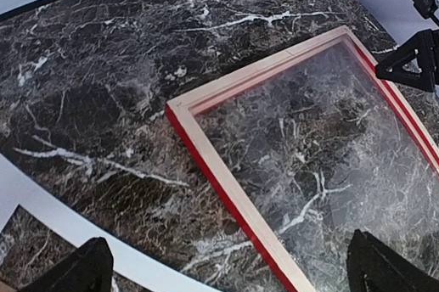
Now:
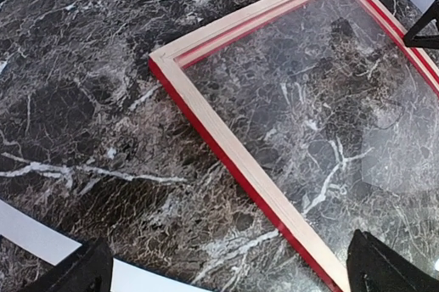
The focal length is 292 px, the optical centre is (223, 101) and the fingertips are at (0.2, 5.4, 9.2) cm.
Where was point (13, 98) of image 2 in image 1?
[49, 90]
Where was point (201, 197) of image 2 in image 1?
[199, 201]
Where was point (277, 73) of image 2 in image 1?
[277, 109]
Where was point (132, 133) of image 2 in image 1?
[149, 139]
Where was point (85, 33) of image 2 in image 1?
[119, 48]
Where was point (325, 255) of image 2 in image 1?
[294, 270]
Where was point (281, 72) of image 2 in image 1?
[281, 109]
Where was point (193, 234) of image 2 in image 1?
[187, 231]
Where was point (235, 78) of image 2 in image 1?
[241, 108]
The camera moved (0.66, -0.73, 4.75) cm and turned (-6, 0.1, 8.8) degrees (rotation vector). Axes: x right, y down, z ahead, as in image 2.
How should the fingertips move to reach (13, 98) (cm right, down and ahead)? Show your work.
Match in image 1: (49, 90)
Lens distortion: too large to triangulate
Depth by eye ≈ 21.1 cm
Right of the camera ≈ -18.6 cm
Down from the camera ≈ -0.3 cm
Offset = (right, down, depth) - fingertips = (-18.6, -0.3, 21.1) - (0.2, 5.4, 9.2) = (-18.8, -5.7, 11.9) cm
Between the fingers? no
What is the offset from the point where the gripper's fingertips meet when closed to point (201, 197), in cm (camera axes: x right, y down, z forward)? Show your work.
Match in image 1: (199, 201)
Lens distortion: too large to triangulate
Depth by eye ≈ 21.8 cm
Right of the camera ≈ -1.7 cm
Down from the camera ≈ 7.5 cm
Offset = (right, down, depth) - fingertips = (-1.7, 7.5, 21.8) - (0.2, 5.4, 9.2) = (-1.9, 2.1, 12.6) cm
Between the fingers? no
